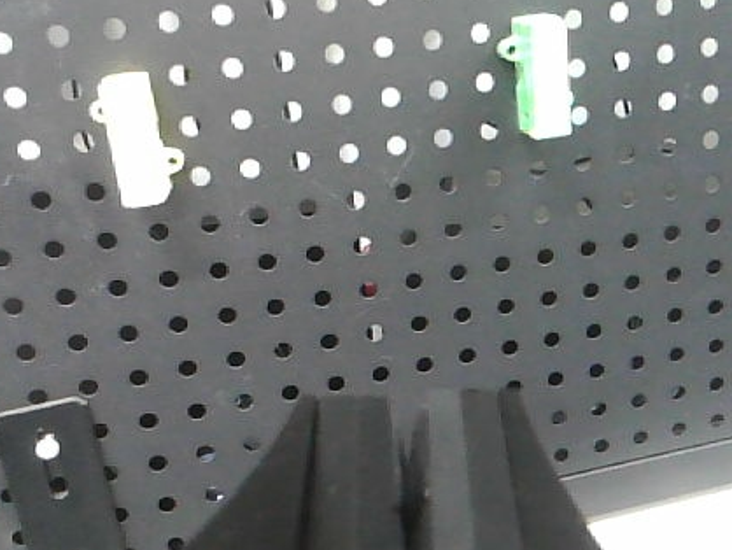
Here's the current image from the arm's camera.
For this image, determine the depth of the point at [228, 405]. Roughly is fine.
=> 30cm
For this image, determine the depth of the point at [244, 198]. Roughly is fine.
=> 28cm
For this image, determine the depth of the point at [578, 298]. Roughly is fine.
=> 31cm
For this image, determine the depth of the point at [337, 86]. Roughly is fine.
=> 28cm
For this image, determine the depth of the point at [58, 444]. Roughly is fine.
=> 30cm
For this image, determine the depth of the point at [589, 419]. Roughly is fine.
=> 33cm
